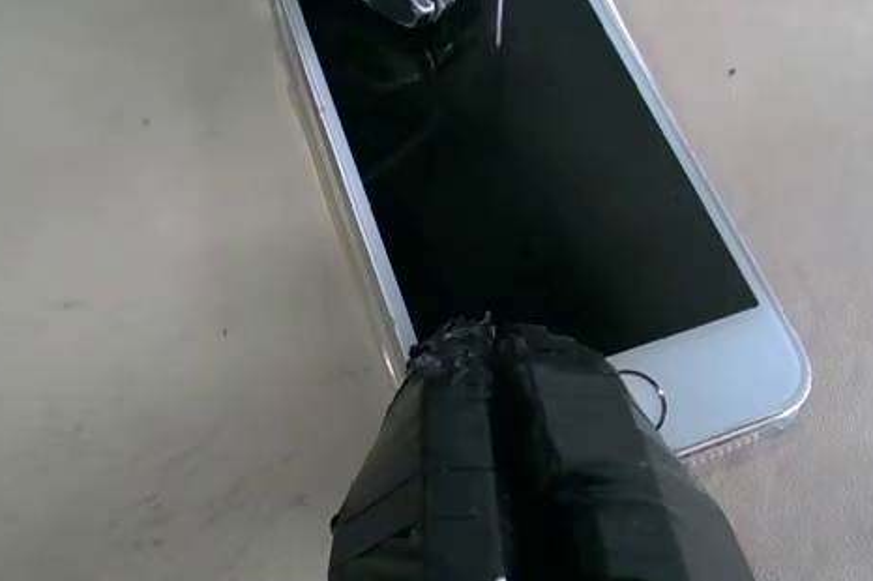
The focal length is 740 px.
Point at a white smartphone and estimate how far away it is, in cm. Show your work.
Position in the image: (467, 229)
Endpoints: (355, 264), (659, 98)
Span in the image = √((659 - 355)² + (264 - 98)²) = 346 px
True span ≈ 5.9 cm
Depth = focal length × true span / span in the image = 740 × 5.9 / 346 = 12.6 cm
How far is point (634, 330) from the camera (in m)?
0.110
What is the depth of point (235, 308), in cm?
11.7
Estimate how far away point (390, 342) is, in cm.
11.5
